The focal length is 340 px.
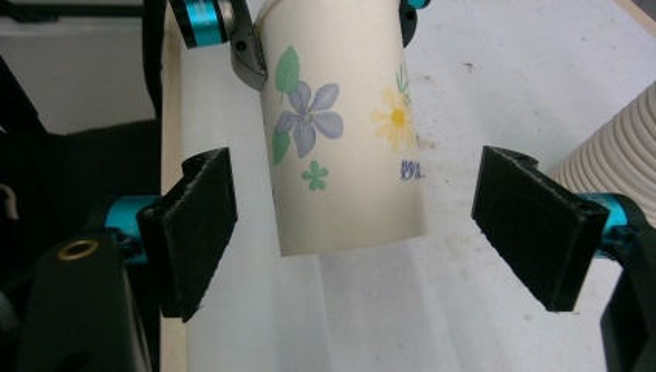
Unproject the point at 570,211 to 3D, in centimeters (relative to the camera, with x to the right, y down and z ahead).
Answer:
(4.9, 0.5, 6.8)

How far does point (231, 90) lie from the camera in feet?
0.887

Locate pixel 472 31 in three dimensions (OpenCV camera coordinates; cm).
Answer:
(15.0, -15.9, 34.6)

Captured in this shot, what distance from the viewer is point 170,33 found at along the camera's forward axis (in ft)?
0.986

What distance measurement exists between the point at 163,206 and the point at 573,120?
338 mm

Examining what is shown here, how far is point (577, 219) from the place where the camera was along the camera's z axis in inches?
2.60

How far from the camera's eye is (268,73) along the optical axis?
0.395 feet

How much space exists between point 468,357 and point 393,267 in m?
0.062

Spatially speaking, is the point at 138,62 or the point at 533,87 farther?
the point at 138,62

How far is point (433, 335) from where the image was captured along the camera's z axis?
0.617 ft

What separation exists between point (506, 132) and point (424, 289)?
15.7 centimetres

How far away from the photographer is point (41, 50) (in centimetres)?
109.9

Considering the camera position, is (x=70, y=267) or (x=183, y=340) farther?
(x=183, y=340)

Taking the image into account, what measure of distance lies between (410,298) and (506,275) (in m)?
0.066

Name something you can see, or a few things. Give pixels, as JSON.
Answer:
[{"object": "paper cup", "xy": [341, 130]}]

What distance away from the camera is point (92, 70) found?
107.9 centimetres

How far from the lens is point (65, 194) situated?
319mm

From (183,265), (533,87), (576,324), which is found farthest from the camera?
(533,87)
